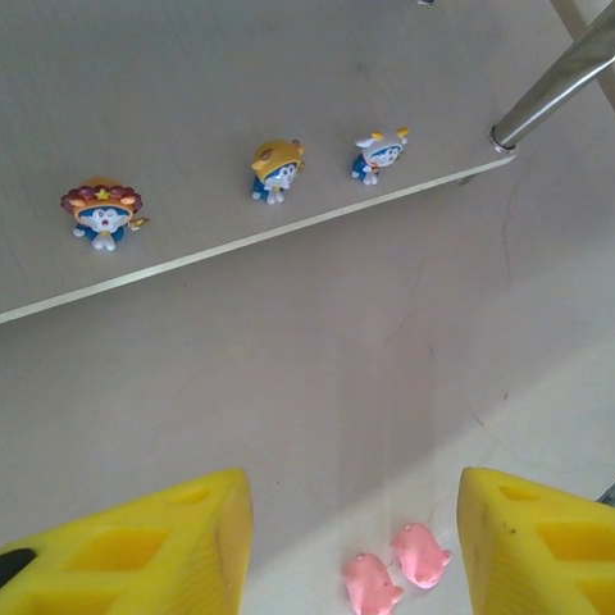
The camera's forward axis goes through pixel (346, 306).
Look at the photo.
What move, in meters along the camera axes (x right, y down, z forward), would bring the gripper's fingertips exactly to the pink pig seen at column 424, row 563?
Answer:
(0.054, 0.146, 0.261)
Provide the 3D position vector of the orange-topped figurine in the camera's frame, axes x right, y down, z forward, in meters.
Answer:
(-0.124, -0.052, 0.257)
